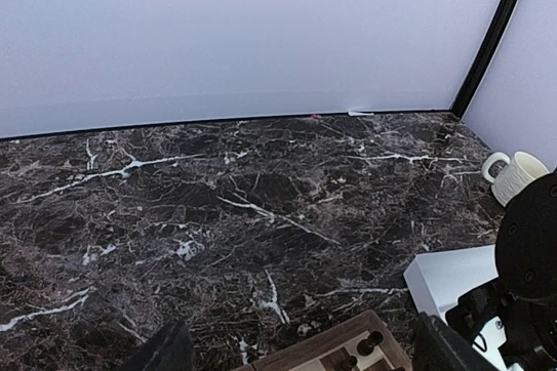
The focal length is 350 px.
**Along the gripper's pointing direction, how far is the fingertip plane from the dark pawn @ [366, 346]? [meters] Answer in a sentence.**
Along the gripper's pointing direction, the dark pawn @ [366, 346] lies ahead of the fingertips by 0.134 m.

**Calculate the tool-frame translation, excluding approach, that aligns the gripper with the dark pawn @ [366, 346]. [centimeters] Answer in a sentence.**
Aligning the claw with the dark pawn @ [366, 346] in the gripper's own frame takes 6.5 cm right and 20.2 cm down.

